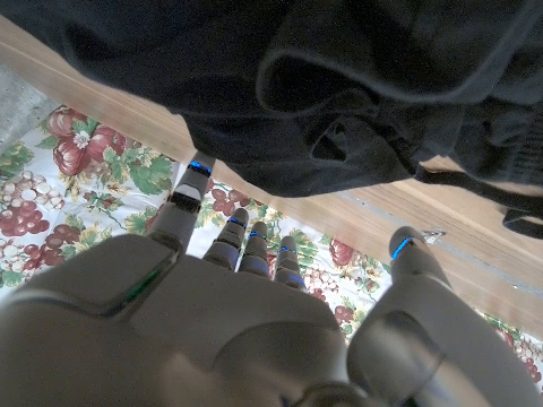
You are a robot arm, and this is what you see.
### What is the depth value of the spot at (436, 144) in inches?
roughly 3.6 inches

### Quick one: the spot at (330, 234) or the spot at (411, 209), which is farther out from the camera?
the spot at (330, 234)

### What's the camera depth reading for the spot at (266, 184) in inches?
roughly 7.5 inches

### Where along the depth axis is the spot at (144, 39), counting from the camera in inches?
roughly 3.6 inches

### What distance separates the spot at (411, 209) from the spot at (266, 184) in inches?
roughly 6.3 inches

